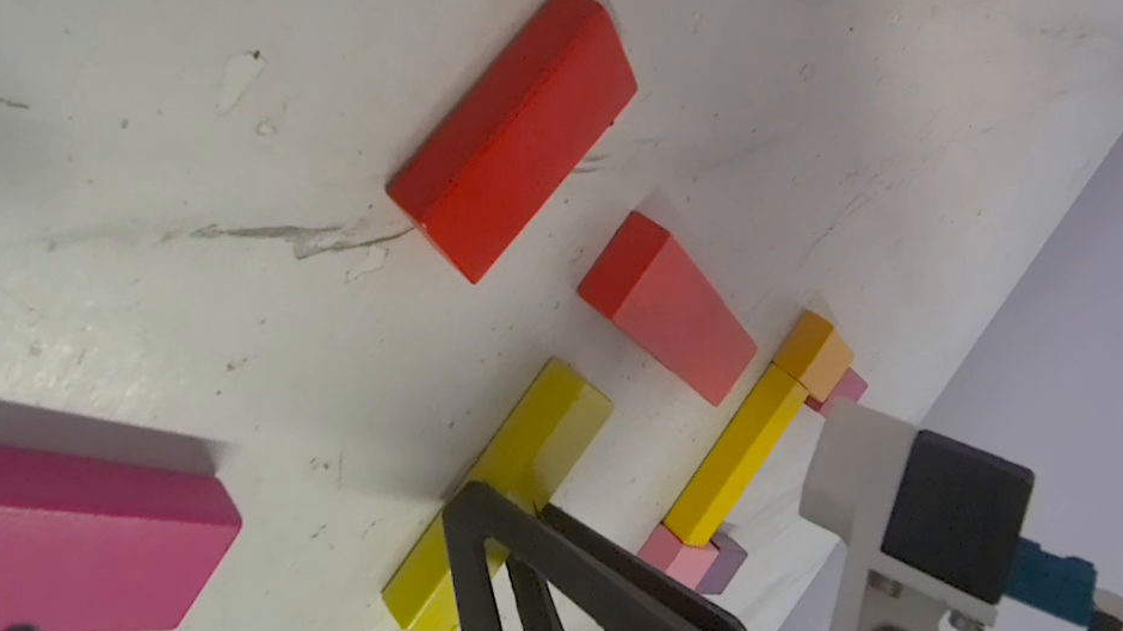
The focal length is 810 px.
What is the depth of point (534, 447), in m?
0.246
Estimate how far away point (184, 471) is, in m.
0.176
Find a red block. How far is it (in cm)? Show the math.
Position in the image: (508, 144)
Edge pixels: (428, 238), (611, 24)
Size in pixels = √((611 − 428)² + (238 − 24)²) = 282 px
Actual size ≈ 6.0 cm
Distance from the camera = focal length × actual size / size in pixels = 810 × 6.0 / 282 = 17.2 cm
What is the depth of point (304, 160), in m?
0.160
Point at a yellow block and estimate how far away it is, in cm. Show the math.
Position in the image: (763, 418)
Edge pixels: (681, 539), (791, 376)
Size in pixels = √((791 − 681)² + (539 − 376)²) = 197 px
Actual size ≈ 8.9 cm
Distance from the camera = focal length × actual size / size in pixels = 810 × 8.9 / 197 = 36.6 cm
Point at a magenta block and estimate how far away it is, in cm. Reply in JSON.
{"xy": [31, 537], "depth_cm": 14.0}
